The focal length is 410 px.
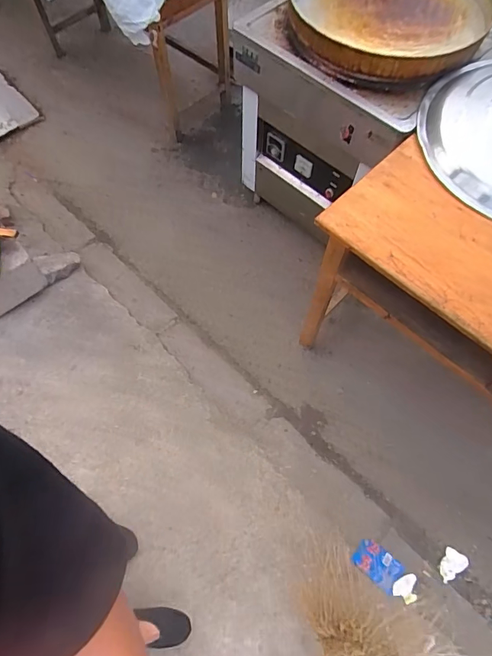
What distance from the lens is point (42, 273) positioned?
1494mm

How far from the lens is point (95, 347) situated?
142.0 cm

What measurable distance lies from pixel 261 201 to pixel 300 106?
55.2cm

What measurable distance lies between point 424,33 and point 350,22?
8.18 inches

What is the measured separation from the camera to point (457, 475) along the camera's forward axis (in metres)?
1.319

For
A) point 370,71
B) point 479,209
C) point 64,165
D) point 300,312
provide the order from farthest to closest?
point 64,165
point 300,312
point 370,71
point 479,209

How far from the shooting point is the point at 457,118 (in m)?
0.989

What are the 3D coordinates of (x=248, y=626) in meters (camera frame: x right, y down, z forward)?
(0.005, 0.753, 1.018)

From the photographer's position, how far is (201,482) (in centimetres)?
120.8

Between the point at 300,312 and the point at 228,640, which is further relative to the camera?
the point at 300,312

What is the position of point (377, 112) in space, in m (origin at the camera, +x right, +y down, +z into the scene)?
(0.336, -0.553, 1.056)

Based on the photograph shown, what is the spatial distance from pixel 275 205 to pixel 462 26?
775mm

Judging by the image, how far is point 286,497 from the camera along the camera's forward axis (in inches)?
48.44

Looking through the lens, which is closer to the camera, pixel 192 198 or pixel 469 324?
pixel 469 324

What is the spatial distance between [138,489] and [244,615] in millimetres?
430

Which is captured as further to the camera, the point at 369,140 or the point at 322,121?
the point at 322,121

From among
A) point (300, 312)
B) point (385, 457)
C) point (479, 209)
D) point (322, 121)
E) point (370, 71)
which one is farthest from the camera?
point (300, 312)

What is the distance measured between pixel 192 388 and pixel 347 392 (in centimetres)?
53.4

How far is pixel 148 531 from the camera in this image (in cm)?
110.0

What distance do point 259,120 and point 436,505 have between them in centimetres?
139.6

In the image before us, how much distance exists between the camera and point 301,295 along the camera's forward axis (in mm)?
1606

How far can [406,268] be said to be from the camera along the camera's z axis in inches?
33.82

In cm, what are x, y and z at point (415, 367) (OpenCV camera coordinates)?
(59.4, 13.9, 143.3)
